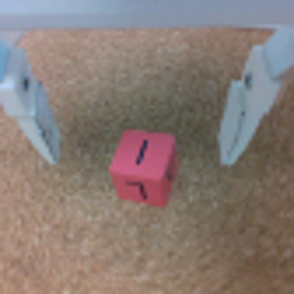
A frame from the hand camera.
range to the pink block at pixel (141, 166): 226 mm
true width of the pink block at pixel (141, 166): 37 mm
